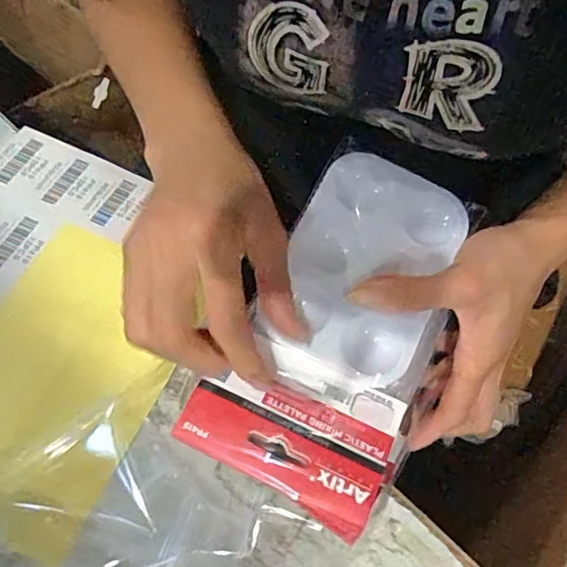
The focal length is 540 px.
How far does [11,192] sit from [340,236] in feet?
0.79

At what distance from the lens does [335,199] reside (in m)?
0.31

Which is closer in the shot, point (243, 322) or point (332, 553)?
point (243, 322)

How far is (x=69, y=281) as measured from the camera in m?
0.35

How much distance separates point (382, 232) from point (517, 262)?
73 mm

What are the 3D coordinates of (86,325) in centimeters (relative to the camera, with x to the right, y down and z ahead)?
(-12.3, 2.7, 33.8)

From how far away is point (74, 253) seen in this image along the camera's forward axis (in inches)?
14.22

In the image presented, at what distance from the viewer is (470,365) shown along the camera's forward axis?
292 mm

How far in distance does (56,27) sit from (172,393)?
0.68 meters

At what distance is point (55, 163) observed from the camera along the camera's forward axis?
395mm

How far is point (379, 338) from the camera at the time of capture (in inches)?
11.36

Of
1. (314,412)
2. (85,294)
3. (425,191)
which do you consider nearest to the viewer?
(314,412)

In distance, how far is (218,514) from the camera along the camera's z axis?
287 millimetres

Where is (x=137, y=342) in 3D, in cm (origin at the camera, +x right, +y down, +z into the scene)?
(-6.7, 2.7, 24.8)

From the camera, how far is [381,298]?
284 millimetres

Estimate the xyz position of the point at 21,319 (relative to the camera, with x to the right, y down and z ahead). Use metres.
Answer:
(-0.163, 0.023, 0.336)

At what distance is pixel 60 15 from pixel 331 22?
2.206 ft

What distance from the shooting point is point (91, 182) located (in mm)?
390

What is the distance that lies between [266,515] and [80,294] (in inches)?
7.07

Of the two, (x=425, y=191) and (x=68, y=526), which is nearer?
(x=68, y=526)

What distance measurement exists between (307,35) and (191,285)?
0.12 metres

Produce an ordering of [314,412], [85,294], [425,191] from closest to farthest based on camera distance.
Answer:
1. [314,412]
2. [425,191]
3. [85,294]

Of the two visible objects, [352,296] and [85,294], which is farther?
[85,294]
